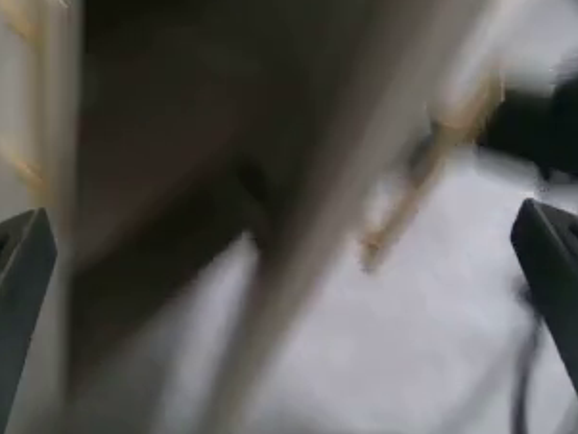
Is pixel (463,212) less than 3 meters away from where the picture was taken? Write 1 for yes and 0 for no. 1
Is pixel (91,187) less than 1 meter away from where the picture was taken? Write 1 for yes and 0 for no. 1
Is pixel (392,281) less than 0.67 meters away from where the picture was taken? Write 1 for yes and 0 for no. 0
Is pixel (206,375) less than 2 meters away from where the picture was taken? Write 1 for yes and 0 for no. 1
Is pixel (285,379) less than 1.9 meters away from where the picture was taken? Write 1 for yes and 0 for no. 1
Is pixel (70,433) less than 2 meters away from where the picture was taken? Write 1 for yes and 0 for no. 1
